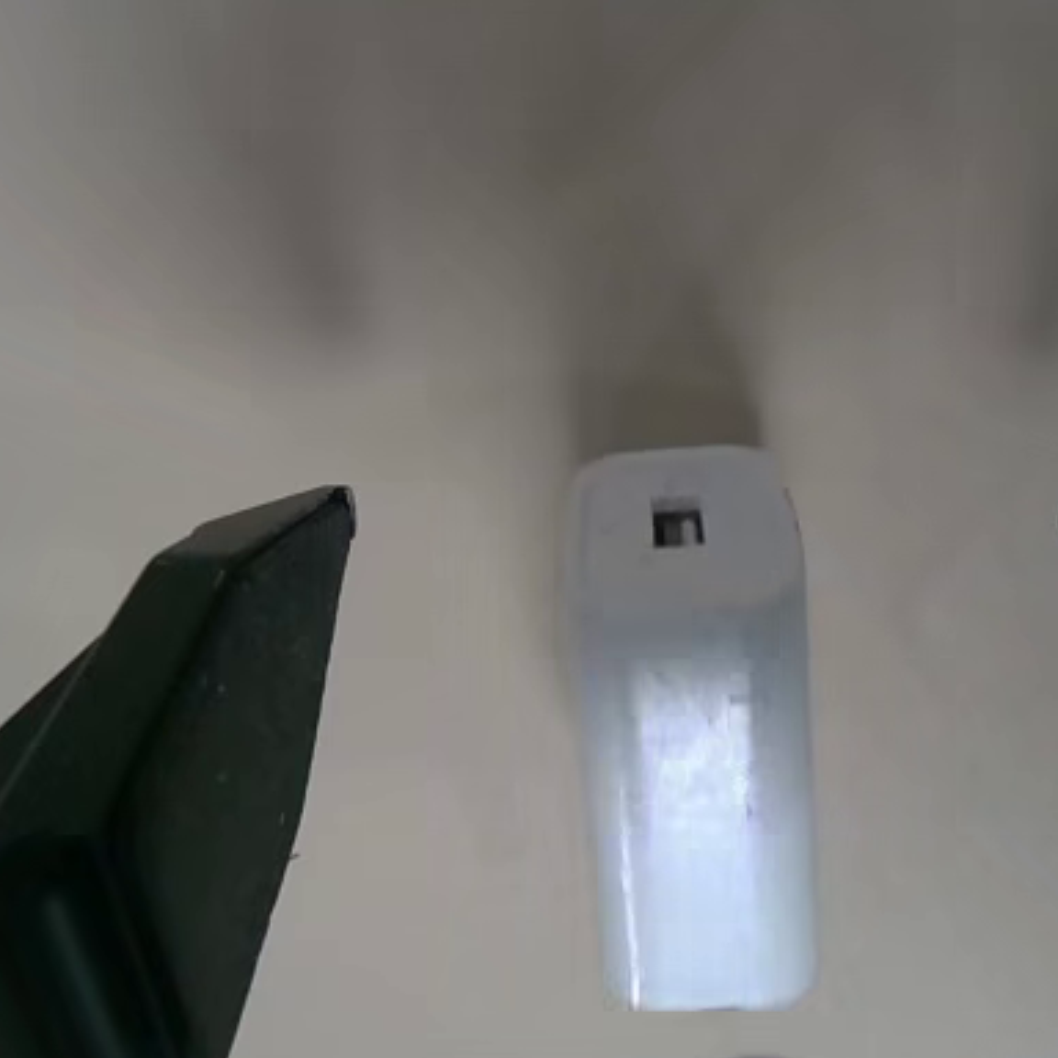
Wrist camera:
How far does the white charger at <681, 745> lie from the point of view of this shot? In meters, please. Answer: 0.102 m
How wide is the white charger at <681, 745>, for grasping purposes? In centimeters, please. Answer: 2.2 cm
